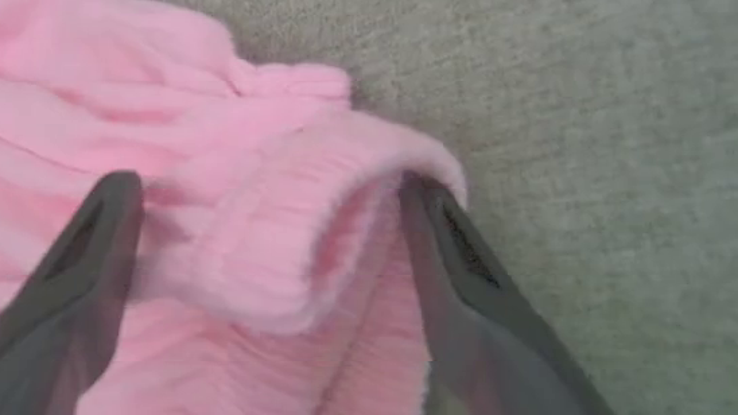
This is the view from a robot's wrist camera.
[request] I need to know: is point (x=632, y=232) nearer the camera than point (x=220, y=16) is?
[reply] yes
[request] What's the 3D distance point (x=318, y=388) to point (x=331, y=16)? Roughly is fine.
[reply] Just about 7 cm.
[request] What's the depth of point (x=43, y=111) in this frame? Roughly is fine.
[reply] It's 15 cm away.
